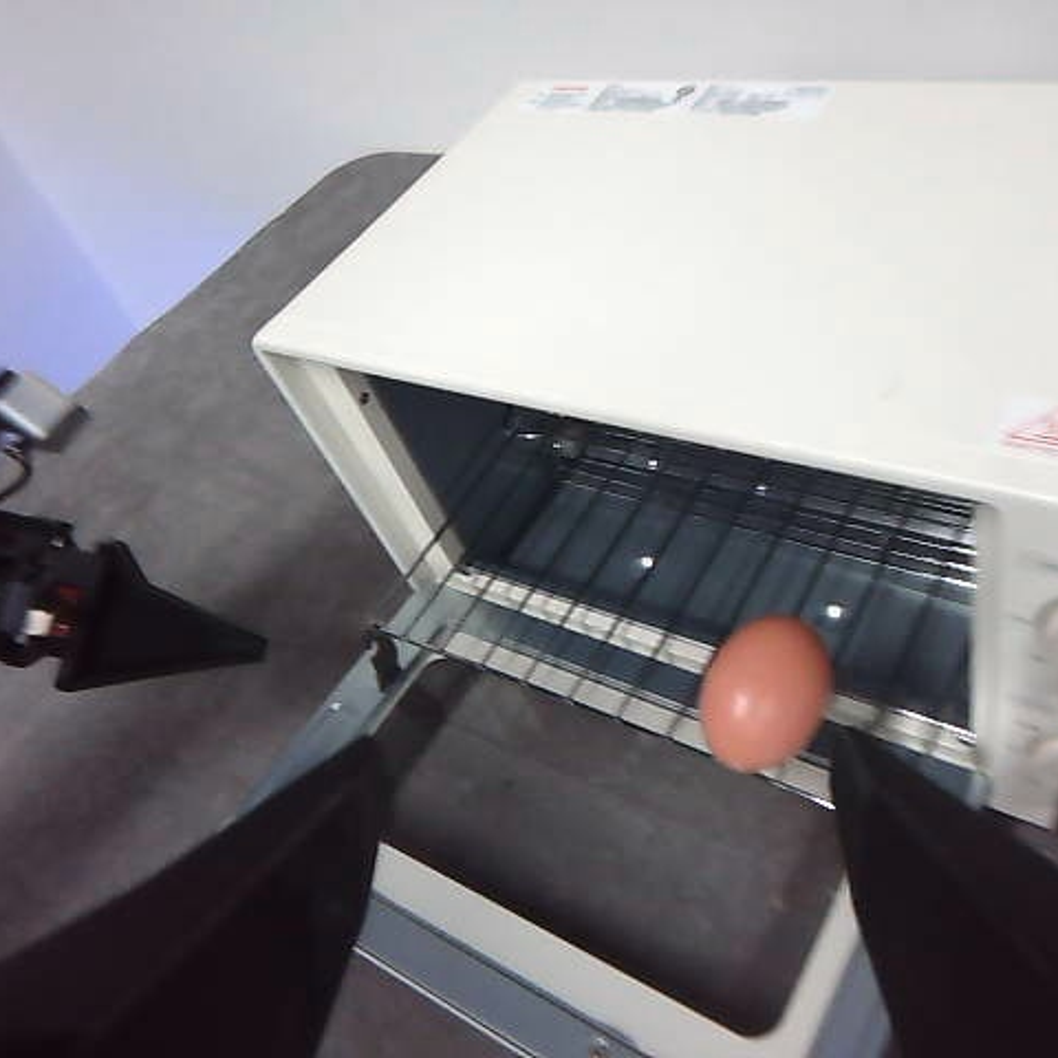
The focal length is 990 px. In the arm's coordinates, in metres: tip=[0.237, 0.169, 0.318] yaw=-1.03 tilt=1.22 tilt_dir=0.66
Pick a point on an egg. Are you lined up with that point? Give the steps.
Egg: pixel (768, 684)
Spot straight below the gripper: (760, 1045)
Offset right in the image ≈ 0.001 m
Offset up in the image ≈ 0.158 m
Image right, in the arm's axes = (cos(yaw), sin(yaw)) = (cos(-1.03), sin(-1.03)) = (0.515, -0.857)
Image up, in the arm's axes = (-sin(yaw), cos(yaw)) = (0.857, 0.515)
Move = offset right · image right + offset up · image up = 0.001 · (0.515, -0.857) + 0.158 · (0.857, 0.515) = (0.136, 0.081) m
Goal = tip + move = (0.237, 0.169) + (0.136, 0.081) = (0.373, 0.250) m
Distance to move = √(0.136² + 0.081²) = 0.158 m
Lined up (within 0.02 m)? 0.158 ≥ 0.02, so no
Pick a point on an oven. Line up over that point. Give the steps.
Oven: pixel (913, 369)
Spot straight below the gripper: (760, 1045)
Offset right in the image ≈ 0.067 m
Offset up in the image ≈ 0.176 m
Image right, in the arm's axes = (cos(yaw), sin(yaw)) = (cos(-1.03), sin(-1.03)) = (0.515, -0.857)
Image up, in the arm's axes = (-sin(yaw), cos(yaw)) = (0.857, 0.515)
Move = offset right · image right + offset up · image up = 0.067 · (0.515, -0.857) + 0.176 · (0.857, 0.515) = (0.185, 0.033) m
Goal = tip + move = (0.237, 0.169) + (0.185, 0.033) = (0.422, 0.202) m
Distance to move = √(0.185² + 0.033²) = 0.188 m
Lined up to begin with (within 0.02 m)? 0.188 ≥ 0.02, so no
